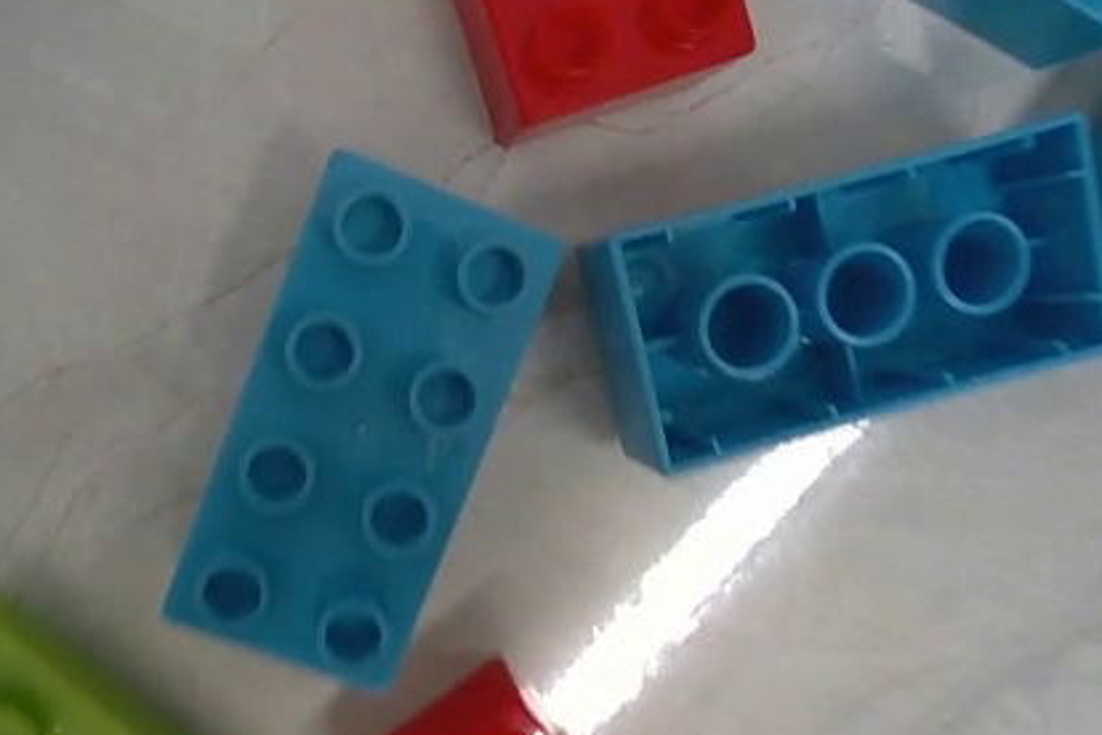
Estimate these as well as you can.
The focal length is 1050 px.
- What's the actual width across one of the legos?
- 1.2 inches
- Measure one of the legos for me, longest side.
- 2.4 inches
